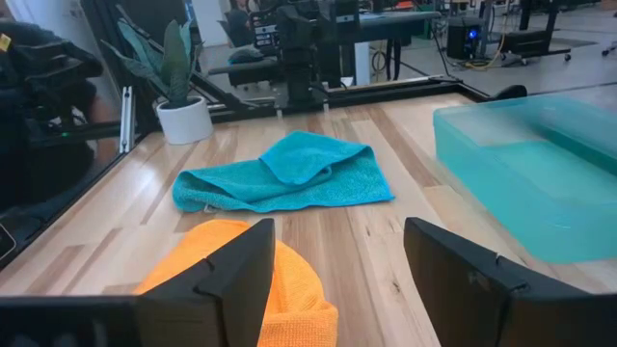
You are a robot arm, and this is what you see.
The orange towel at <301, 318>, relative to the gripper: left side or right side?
Left, judging by the image.
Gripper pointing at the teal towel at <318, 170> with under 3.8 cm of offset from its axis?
No.
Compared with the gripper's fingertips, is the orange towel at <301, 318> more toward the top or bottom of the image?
The orange towel at <301, 318> is closer to the bottom edge than the gripper's fingertips.
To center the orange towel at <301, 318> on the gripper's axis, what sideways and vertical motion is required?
The gripper should go 1.7 cm to the left and 11.1 cm down.
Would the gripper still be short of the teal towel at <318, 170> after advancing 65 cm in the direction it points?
No.
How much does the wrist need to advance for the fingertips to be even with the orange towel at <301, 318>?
6.9 cm from the fingertips.
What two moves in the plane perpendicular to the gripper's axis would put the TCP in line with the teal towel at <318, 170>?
Aligning the claw with the teal towel at <318, 170> in the end effector's frame takes 0.1 cm to the left and 8.7 cm down.
